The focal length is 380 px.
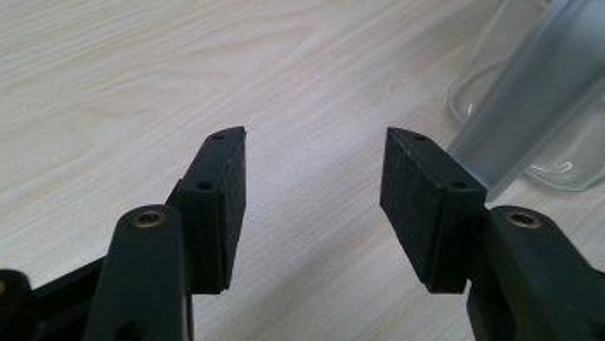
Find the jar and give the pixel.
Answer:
(569, 137)

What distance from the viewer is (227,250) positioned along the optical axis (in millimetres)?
84

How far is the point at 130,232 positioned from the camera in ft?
0.226

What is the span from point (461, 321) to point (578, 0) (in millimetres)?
102

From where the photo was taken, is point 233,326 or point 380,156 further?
point 380,156

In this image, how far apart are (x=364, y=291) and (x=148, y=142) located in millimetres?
109

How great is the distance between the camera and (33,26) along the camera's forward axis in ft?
0.650

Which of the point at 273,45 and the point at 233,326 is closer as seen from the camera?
the point at 233,326

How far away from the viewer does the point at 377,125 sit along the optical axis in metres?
0.174

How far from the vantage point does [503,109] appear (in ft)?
0.350

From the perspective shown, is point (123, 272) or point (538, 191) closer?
point (123, 272)

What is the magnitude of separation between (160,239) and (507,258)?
0.199 ft

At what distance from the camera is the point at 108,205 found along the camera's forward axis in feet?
0.484

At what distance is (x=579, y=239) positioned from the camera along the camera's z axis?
14.9cm

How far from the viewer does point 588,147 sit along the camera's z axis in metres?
0.134

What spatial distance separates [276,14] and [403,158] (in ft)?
0.488

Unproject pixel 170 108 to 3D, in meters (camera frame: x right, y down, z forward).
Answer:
(-0.062, -0.029, 0.174)

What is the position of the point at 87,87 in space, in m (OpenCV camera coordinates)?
(-0.105, -0.040, 0.178)
